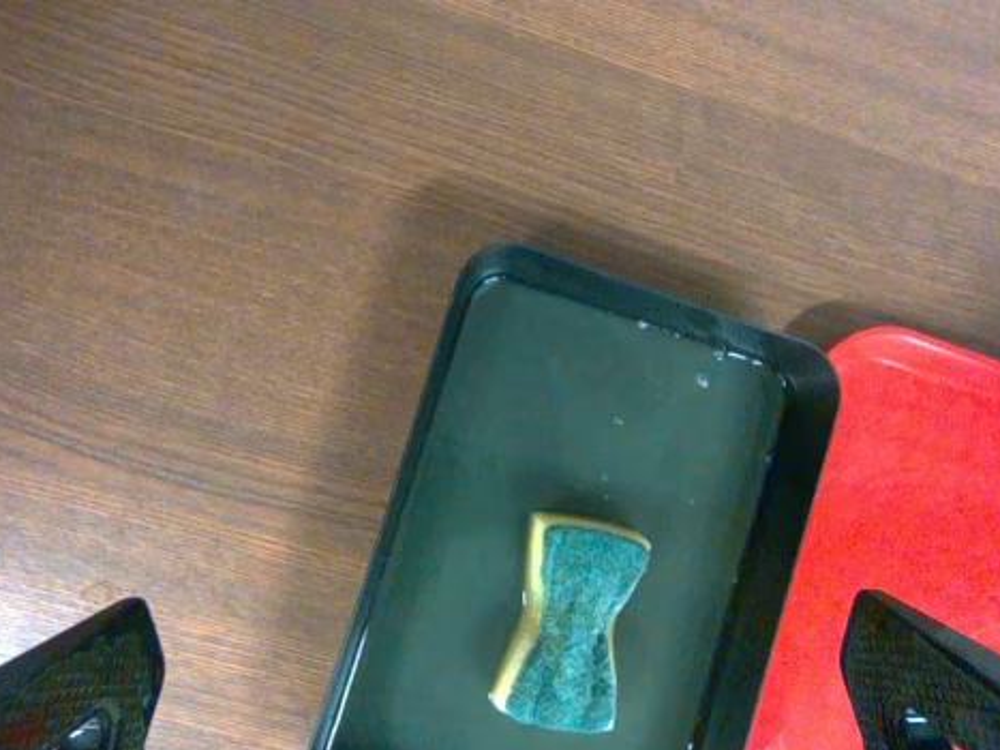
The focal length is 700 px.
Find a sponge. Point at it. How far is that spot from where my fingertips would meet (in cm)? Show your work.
Where the fingertips would meet: at (500, 633), depth: about 9.5 cm
Sponge: at (587, 556), depth: about 31.6 cm
Ahead = object depth - fingertip depth = 31.6 - 9.5 = 22.1 cm
Right of the fingertips: about 3.7 cm
Down from the fingertips: about 4.3 cm
Straight-line distance = sqrt(ahead^2 + right^2 + down^2) = sqrt(22.1^2 + 3.7^2 + 4.3^2) = 22.8 cm
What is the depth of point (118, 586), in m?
0.321
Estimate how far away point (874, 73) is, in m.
0.387
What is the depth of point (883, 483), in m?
0.367
